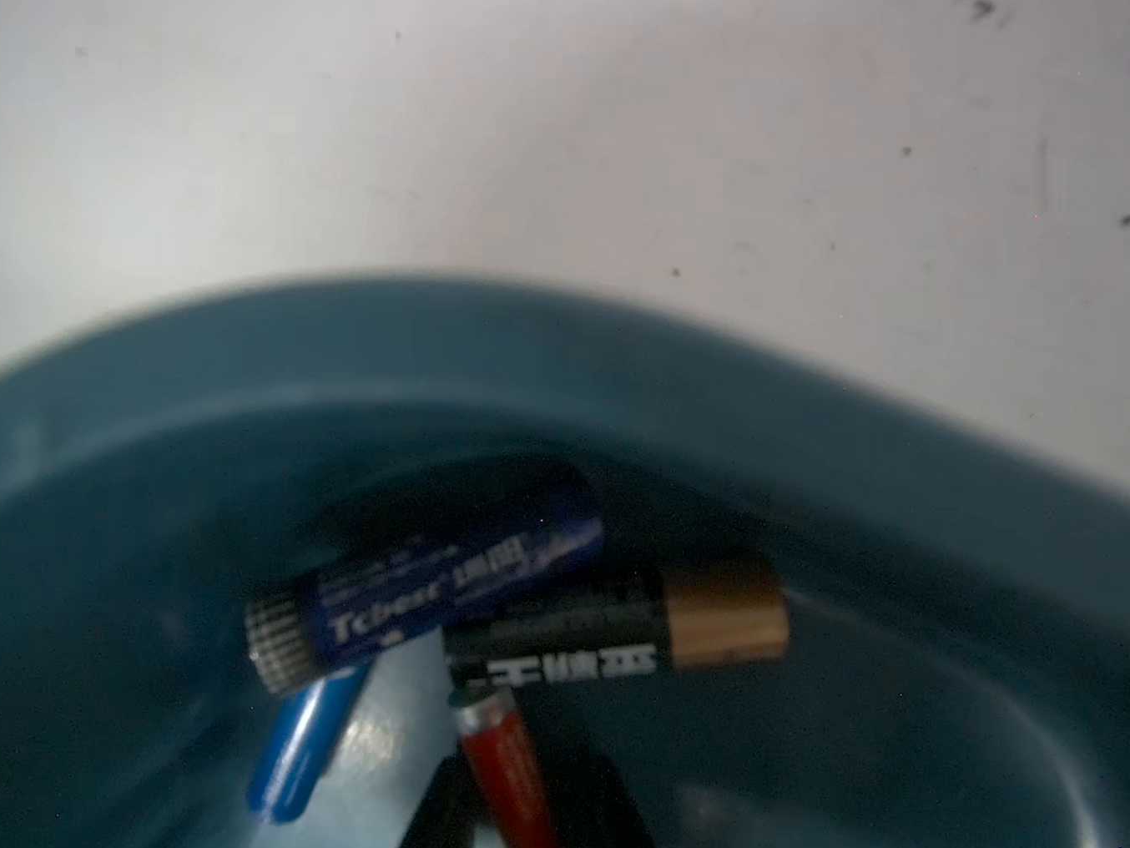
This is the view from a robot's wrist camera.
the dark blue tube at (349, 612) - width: 1.1 cm
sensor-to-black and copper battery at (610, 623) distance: 7.7 cm
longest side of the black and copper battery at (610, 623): 4.7 cm
